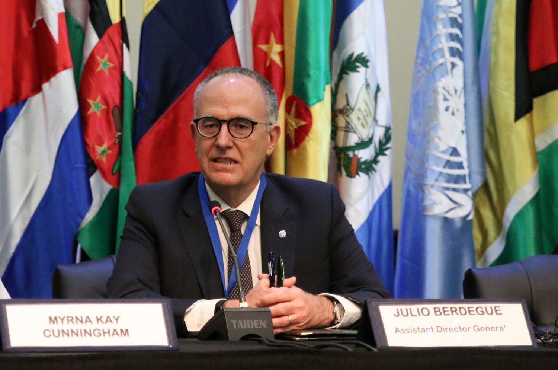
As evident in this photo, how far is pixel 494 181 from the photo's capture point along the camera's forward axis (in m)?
7.41

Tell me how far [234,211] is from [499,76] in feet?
9.11

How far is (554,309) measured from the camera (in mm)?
5434

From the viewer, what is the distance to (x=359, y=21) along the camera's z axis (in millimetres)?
7352

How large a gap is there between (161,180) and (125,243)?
2.40 metres

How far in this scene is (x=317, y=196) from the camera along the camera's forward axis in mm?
5320

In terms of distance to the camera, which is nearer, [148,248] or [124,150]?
[148,248]

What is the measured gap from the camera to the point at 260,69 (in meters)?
7.26

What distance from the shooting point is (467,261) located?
7336 millimetres

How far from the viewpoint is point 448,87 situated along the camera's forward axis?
7.25 m

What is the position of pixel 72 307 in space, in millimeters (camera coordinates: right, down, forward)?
(-428, 254, 2832)

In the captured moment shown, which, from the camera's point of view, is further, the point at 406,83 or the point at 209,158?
the point at 406,83

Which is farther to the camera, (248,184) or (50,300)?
(248,184)

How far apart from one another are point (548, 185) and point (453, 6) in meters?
1.07

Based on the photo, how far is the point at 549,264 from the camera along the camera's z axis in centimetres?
555

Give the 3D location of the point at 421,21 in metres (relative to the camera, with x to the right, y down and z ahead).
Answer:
(0.78, -0.90, 7.48)

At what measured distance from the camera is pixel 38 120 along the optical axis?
6750 mm

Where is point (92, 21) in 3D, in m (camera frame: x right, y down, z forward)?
(-0.94, -0.82, 6.90)

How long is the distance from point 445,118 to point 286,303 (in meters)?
3.45

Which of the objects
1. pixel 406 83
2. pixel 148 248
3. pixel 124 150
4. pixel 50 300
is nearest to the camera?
pixel 50 300

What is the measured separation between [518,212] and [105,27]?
234cm

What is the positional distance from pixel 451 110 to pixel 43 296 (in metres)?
2.34

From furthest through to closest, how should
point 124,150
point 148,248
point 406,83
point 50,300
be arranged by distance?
point 406,83, point 124,150, point 148,248, point 50,300
